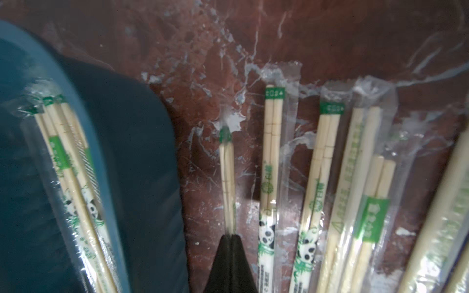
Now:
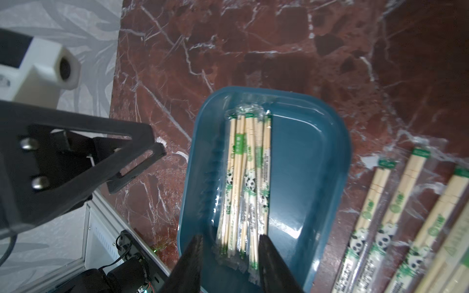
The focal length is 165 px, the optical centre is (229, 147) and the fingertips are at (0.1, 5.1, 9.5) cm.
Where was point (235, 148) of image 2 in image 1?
[56, 160]
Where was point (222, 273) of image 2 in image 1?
out of view
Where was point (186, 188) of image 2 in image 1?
out of view
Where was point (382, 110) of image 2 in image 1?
[216, 39]
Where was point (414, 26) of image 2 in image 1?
out of view
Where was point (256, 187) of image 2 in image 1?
[99, 211]
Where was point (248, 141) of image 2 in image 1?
[65, 145]
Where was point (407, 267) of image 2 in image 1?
[301, 262]
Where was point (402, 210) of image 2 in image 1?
[277, 186]
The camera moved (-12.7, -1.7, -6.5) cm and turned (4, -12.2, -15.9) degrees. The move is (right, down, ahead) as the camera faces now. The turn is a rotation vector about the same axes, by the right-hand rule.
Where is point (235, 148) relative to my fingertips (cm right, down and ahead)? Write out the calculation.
In image 1: (56, 160)
Lens distortion: small
With the camera's turn undone = (56, 160) rotated by (-4, 12.2, 15.9) degrees = (118, 133)
Disparity in x = 118 - 235 = -117 px
Pixels from centre = 118 - 229 = -111 px
Depth = (focal length * move right - pixels from centre * move ahead) / disparity = (165 * (-12.7) - (-111) * (-6.5)) / (-117) = (-2095.5 - 721.5) / (-117) = -2817 / (-117) = 24.1 cm
Right of the camera = (x - centre x) * depth / focal length = (235 - 229) * 24.1 / 165 = 0.9 cm
Down from the camera = (y - centre y) * depth / focal length = (148 - 147) * 24.1 / 165 = 0.1 cm
Offset = (right, down, depth) - fingertips = (0.9, 0.1, 24.1) - (0.1, 5.1, 9.5) = (0.8, -5.0, 14.6) cm
Between the fingers? no
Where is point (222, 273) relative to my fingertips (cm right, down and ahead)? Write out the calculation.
In image 1: out of view, so can't triangulate
Depth by eye: about 24.3 cm
Right of the camera: about -1.1 cm
Down from the camera: about 17.3 cm
Offset = (right, down, depth) - fingertips = (-1.1, 17.3, 24.3) - (0.1, 5.1, 9.5) = (-1.2, 12.2, 14.8) cm
Between the fingers? no
